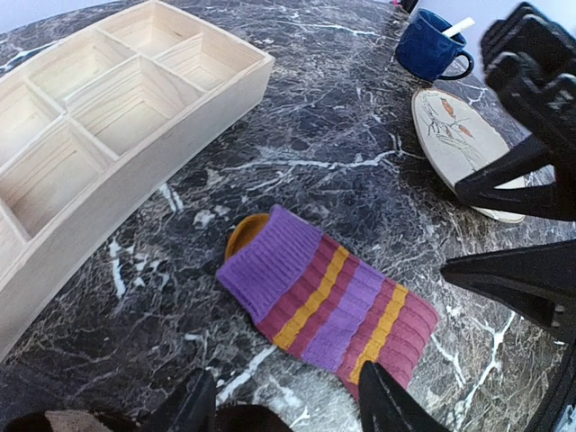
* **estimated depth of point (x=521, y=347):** 236 mm
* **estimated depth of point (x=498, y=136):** 358 mm
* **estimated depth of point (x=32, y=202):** 178 mm
